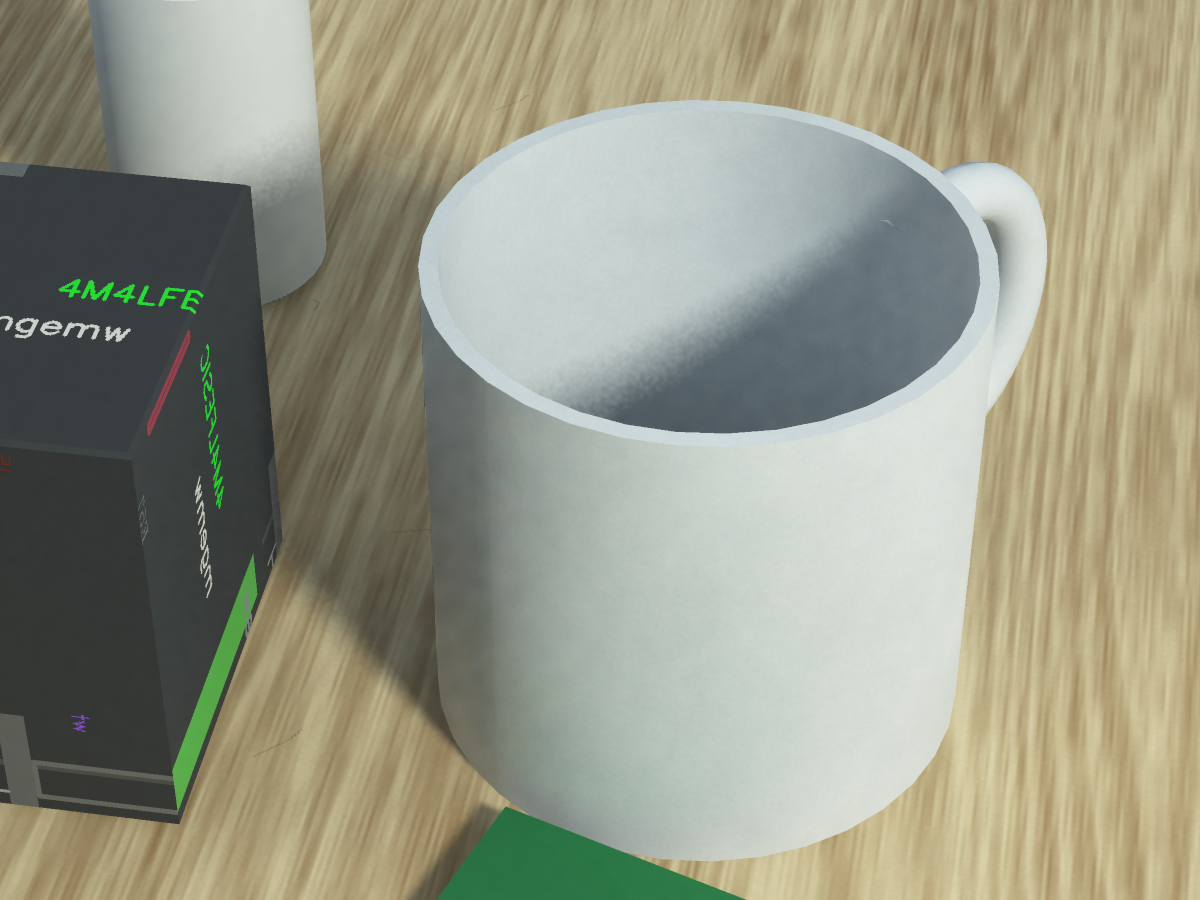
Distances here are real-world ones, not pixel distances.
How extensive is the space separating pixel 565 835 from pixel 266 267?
160mm

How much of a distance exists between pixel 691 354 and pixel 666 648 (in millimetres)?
88

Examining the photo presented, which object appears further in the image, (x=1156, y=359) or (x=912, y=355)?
(x=1156, y=359)

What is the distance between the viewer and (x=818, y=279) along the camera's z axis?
51.2cm

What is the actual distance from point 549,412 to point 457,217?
54mm

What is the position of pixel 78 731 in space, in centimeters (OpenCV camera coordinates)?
(-8.4, 4.5, 48.1)

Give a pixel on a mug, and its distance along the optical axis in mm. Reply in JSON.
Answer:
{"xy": [711, 562], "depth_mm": 444}

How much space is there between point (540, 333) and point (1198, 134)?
0.655 feet

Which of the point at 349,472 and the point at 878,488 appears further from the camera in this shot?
the point at 349,472

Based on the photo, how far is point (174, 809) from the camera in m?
0.489

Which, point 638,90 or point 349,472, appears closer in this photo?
point 349,472

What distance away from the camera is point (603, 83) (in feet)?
2.174

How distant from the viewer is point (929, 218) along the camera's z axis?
48.4cm

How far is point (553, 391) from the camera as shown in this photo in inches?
20.63

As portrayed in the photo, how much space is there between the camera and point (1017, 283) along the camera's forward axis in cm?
52.5

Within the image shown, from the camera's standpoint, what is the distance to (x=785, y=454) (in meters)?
0.432

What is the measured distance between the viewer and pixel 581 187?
1.640 feet

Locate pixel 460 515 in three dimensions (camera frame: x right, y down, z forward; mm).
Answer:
(-22, 10, 467)
